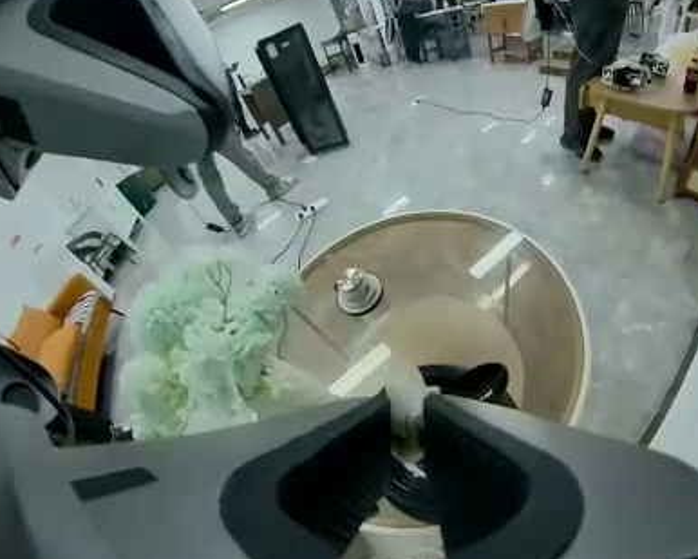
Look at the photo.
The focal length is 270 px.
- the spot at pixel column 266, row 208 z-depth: 84.0 inches.
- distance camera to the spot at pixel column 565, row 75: 69.7 inches.
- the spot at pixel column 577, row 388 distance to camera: 11.2 inches.
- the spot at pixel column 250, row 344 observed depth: 8.2 inches.
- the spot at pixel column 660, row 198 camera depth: 27.8 inches.
